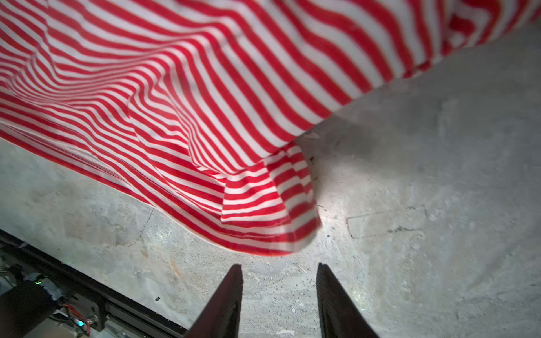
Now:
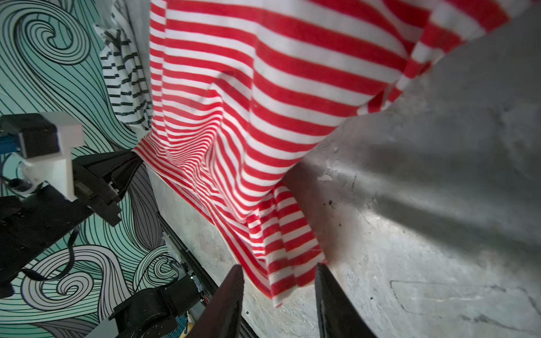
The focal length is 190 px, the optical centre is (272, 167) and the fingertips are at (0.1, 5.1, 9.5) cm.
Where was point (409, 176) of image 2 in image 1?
[382, 138]
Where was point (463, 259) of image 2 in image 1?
[399, 193]
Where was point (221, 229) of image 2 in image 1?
[152, 198]
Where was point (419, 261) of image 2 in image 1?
[373, 199]
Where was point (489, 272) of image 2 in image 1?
[410, 199]
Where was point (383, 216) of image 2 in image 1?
[356, 168]
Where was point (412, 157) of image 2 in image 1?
[387, 123]
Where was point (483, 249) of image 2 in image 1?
[411, 185]
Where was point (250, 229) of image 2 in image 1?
[235, 194]
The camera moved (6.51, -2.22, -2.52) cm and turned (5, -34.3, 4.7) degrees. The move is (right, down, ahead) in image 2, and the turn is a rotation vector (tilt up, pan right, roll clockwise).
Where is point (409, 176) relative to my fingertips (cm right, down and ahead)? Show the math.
In image 1: (382, 138)
Lens distortion: small
Corrected for the turn = (382, 138) rotated by (-5, 34.3, -4.7) degrees = (653, 111)
Shift in x = 653 - 409 = 244 px
Pixels from centre = 653 - 272 = 381 px
Depth = (focal length * move right - pixels from centre * move ahead) / shift = (190 * 6.51 - 381 * (-2.52)) / 244 = (1236.9 - (-960.12)) / 244 = 2197.02 / 244 = 9.0 cm
Right of the camera = (x - centre x) * depth / focal length = (409 - 272) * 9.0 / 190 = 6.5 cm
Down from the camera = (y - centre y) * depth / focal length = (176 - 167) * 9.0 / 190 = 0.4 cm
Offset = (right, down, depth) - fingertips = (6.5, 0.4, 9.0) - (0.1, 5.1, 9.5) = (6.4, -4.7, -0.5) cm
Between the fingers? no
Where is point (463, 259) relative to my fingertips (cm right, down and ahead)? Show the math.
In image 1: (399, 193)
Lens distortion: small
Corrected for the turn = (399, 193) rotated by (-5, 34.3, -4.7) degrees = (763, 222)
Shift in x = 763 - 463 = 300 px
Pixels from centre = 763 - 272 = 491 px
Depth = (focal length * move right - pixels from centre * move ahead) / shift = (190 * 6.51 - 491 * (-2.52)) / 300 = (1236.9 - (-1237.32)) / 300 = 2474.22 / 300 = 8.2 cm
Right of the camera ~ 8.2 cm
Down from the camera ~ 3.8 cm
Offset = (right, down, depth) - fingertips = (8.2, 3.8, 8.2) - (0.1, 5.1, 9.5) = (8.1, -1.3, -1.3) cm
Between the fingers? no
